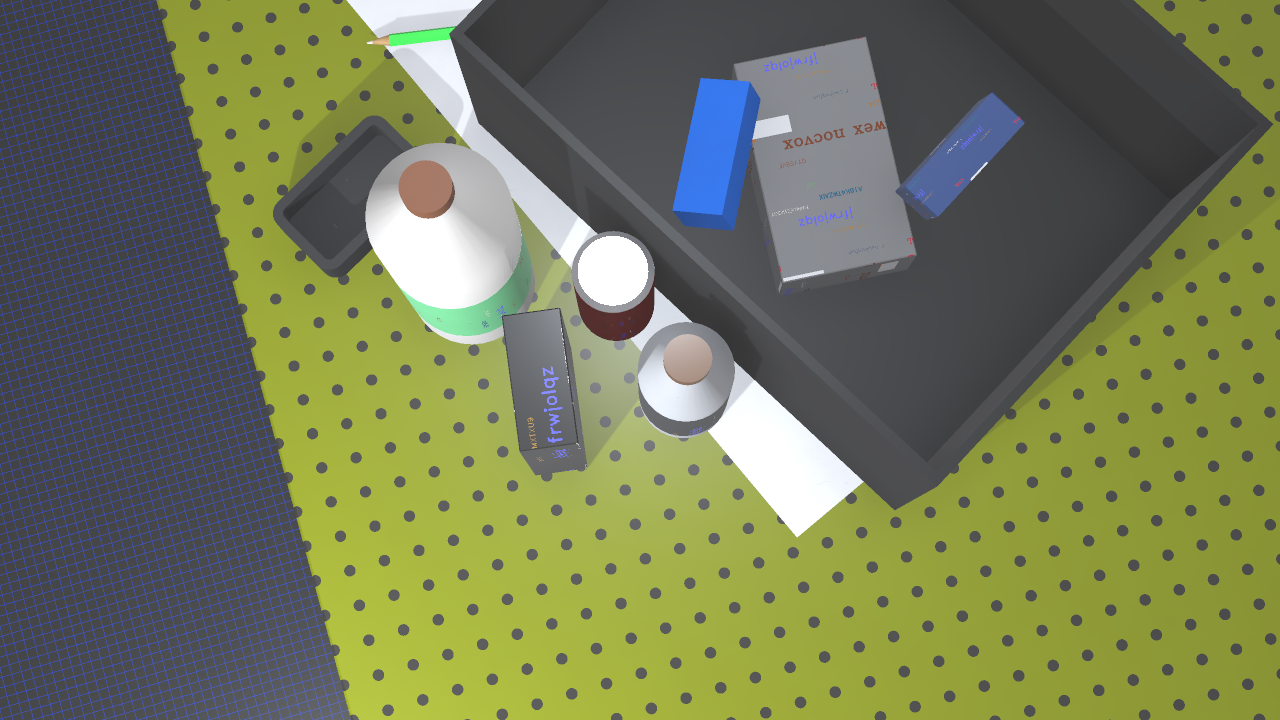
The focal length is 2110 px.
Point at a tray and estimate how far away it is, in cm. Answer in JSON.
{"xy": [339, 197], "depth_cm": 148.6}
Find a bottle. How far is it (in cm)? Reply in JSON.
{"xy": [451, 240], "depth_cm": 121.1}
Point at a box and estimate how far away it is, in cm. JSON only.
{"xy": [960, 156], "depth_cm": 135.5}
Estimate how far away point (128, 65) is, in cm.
221.0
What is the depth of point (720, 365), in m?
1.323
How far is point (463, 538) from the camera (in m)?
1.456
